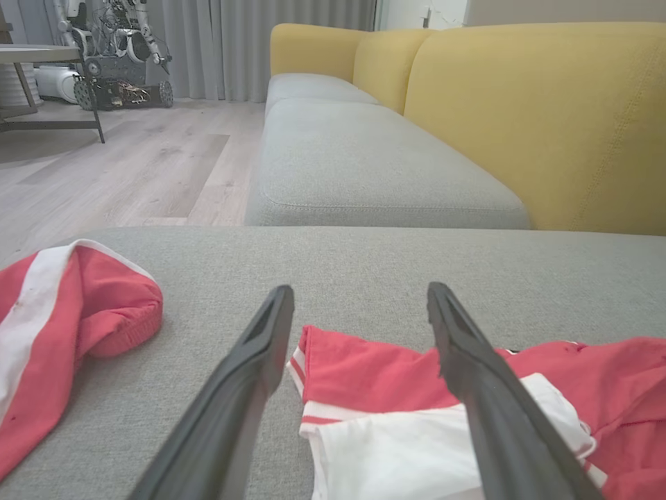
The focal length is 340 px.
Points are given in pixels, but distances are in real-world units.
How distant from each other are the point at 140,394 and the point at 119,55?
10.875ft

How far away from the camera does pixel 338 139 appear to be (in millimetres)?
853

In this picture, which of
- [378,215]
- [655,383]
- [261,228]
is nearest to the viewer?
[655,383]

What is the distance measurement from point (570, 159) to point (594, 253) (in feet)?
1.00

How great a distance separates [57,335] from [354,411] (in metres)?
0.18

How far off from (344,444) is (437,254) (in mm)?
261

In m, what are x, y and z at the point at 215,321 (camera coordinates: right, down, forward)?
(-0.092, 0.056, 0.271)

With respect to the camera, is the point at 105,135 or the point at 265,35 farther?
the point at 265,35

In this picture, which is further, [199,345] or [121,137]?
[121,137]

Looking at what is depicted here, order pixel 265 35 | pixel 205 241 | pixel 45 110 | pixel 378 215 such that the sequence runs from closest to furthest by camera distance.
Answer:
pixel 205 241, pixel 378 215, pixel 45 110, pixel 265 35

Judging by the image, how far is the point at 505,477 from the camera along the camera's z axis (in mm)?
54

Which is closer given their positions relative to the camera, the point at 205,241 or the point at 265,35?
the point at 205,241

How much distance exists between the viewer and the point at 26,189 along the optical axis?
1.36 meters

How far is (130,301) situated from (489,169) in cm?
86.9

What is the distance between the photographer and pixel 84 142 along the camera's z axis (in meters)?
1.94

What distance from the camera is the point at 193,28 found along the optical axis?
311.5 cm

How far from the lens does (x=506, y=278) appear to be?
0.34 metres

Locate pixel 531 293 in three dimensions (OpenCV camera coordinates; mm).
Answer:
(193, 42, 312)

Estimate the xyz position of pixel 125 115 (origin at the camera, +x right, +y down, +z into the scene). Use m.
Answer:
(-1.487, -0.967, 2.552)

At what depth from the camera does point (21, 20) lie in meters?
2.86

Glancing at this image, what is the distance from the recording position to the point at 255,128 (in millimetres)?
2505

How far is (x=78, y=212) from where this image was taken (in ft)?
4.00

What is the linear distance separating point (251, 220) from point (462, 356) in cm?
59.7
